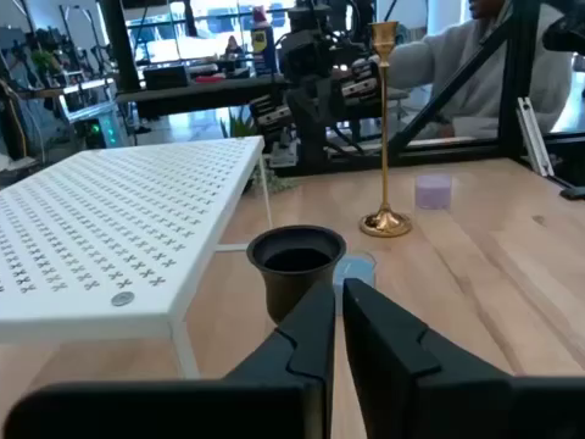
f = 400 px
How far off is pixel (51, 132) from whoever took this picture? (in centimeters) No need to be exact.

It's roughly 438 centimeters from the lens.

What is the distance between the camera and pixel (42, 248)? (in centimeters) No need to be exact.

It's roughly 23 centimeters from the lens.

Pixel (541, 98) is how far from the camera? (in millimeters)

Roughly 718 millimeters from the viewpoint.

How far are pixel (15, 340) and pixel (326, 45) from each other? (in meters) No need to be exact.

Close to 0.49 meters.

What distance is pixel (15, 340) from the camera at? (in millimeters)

I'd estimate 166 millimeters.

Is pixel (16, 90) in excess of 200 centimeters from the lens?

yep

